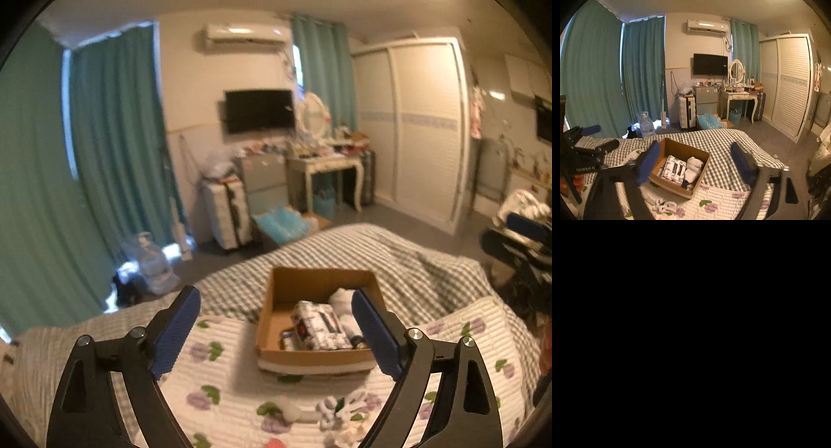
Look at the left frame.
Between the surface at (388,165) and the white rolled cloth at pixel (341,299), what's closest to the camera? The white rolled cloth at pixel (341,299).
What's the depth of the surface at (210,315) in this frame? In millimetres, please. 437 mm.
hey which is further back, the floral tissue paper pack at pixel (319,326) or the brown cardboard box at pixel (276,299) The brown cardboard box.
